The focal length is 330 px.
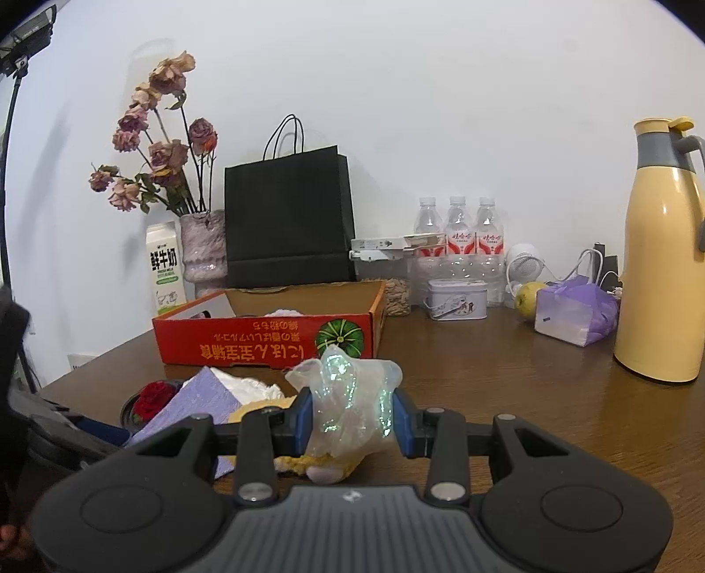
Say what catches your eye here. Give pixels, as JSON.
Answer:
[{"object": "crinkly film wad", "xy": [348, 397]}]

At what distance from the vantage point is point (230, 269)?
2.088 feet

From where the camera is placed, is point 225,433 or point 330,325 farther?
point 330,325

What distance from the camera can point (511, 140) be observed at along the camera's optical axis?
57.1 centimetres

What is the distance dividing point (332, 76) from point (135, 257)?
0.724 meters

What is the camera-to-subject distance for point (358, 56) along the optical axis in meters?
0.567

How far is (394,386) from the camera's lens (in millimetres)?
142

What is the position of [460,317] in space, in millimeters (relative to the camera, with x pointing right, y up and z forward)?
(189, 2, 560)

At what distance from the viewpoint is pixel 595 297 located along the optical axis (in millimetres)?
401

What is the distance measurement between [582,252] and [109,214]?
1304mm

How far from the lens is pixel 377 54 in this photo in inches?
22.02

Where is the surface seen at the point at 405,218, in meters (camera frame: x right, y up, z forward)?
(0.108, 0.210, 0.662)

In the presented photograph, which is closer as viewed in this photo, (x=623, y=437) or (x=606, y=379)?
(x=623, y=437)

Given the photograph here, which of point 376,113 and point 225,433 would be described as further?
point 376,113

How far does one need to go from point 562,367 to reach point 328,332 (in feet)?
0.956

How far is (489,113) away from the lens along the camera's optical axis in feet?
1.844

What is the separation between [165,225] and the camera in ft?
2.045

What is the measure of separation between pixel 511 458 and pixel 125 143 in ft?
2.679
